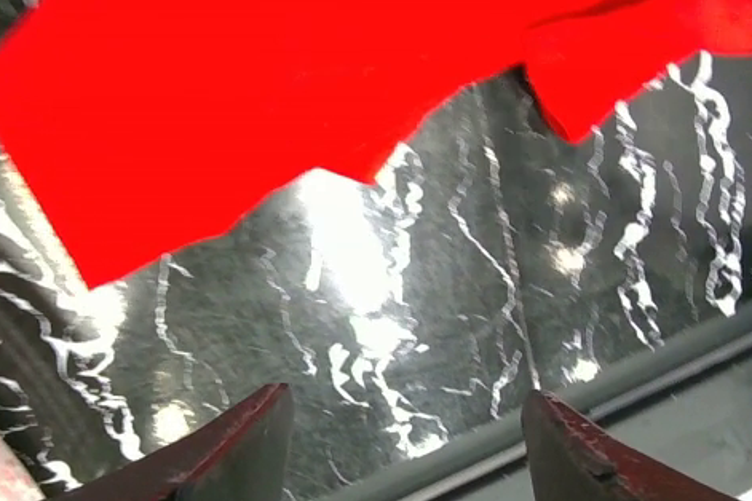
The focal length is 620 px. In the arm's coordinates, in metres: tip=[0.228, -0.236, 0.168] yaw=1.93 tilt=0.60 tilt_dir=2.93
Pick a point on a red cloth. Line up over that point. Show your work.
Red cloth: at (178, 78)
Where the gripper would land: (292, 248)
Gap right in the image ≈ -0.043 m
Gap up in the image ≈ 0.074 m
Image right, in the arm's axes = (cos(yaw), sin(yaw)) = (cos(1.93), sin(1.93)) = (-0.352, 0.936)
Image up, in the arm's axes = (-sin(yaw), cos(yaw)) = (-0.936, -0.352)
Move = gap right × image right + gap up × image up = -0.043 × (-0.352, 0.936) + 0.074 × (-0.936, -0.352) = (-0.054, -0.066) m
Target = tip + move = (0.228, -0.236) + (-0.054, -0.066) = (0.174, -0.302) m
Distance to move = √((-0.054)² + (-0.066)²) = 0.085 m
Lined up before the move (within 0.02 m)? 0.085 ≥ 0.02, so no
